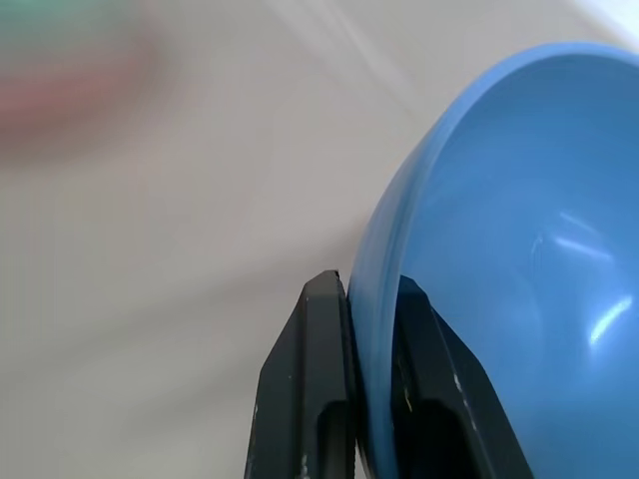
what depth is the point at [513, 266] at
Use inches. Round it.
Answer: 5
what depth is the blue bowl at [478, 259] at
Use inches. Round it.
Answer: 5
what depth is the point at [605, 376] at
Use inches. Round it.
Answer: 6
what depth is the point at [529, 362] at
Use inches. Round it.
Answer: 5
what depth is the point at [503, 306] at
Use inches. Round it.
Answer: 5
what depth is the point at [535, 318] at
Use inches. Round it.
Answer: 6
